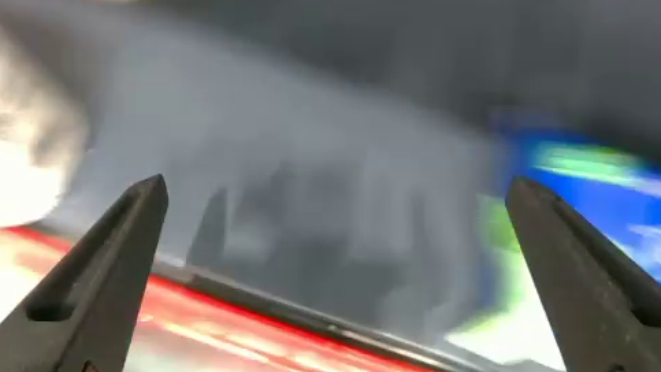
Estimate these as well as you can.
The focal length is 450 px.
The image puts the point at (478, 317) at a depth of 24 cm.
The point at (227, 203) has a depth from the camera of 24 cm.
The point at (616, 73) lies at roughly 33 cm from the camera.
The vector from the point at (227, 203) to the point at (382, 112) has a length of 11 cm.
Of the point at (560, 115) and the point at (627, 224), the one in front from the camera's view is the point at (627, 224).
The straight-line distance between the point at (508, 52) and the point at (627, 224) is 15 cm.
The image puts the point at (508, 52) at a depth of 32 cm.
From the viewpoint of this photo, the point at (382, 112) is 28 cm away.
